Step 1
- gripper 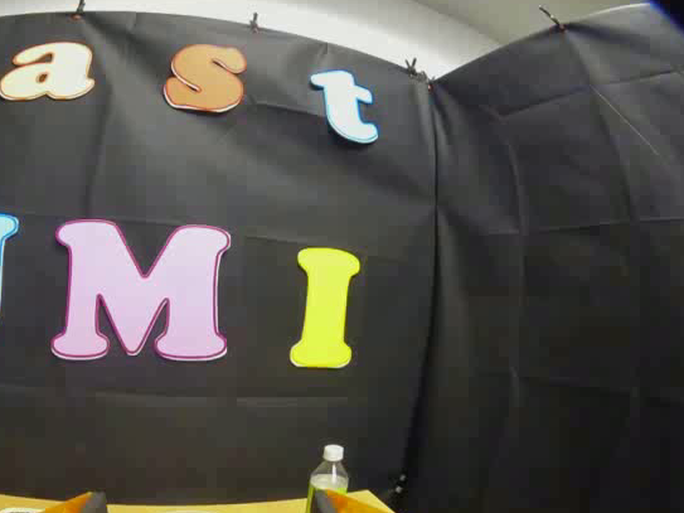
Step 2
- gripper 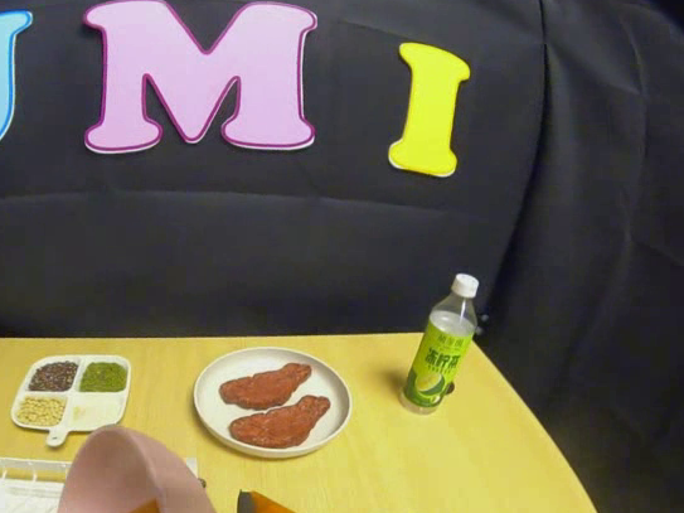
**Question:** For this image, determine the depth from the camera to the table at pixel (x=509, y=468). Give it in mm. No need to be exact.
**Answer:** 436 millimetres

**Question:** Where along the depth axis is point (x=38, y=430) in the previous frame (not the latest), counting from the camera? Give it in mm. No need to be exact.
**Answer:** 520 millimetres

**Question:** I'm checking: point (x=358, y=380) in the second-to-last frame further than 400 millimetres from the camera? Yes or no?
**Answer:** yes

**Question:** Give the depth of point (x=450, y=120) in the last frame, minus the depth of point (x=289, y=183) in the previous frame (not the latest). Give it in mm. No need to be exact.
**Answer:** -183 millimetres

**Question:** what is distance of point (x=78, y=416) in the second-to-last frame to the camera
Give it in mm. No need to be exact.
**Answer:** 567 millimetres

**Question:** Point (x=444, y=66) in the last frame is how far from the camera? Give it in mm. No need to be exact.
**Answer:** 669 millimetres

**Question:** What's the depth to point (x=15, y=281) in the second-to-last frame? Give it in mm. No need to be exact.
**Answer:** 554 millimetres

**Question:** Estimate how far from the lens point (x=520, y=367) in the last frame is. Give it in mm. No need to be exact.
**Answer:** 936 millimetres

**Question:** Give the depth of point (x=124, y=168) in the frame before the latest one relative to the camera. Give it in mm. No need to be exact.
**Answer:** 709 millimetres

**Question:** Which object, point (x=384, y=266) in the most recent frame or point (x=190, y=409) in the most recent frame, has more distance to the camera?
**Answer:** point (x=384, y=266) in the most recent frame

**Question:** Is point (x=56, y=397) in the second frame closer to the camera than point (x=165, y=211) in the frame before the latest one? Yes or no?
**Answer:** yes

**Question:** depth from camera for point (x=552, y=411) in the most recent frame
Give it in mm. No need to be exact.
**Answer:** 845 millimetres

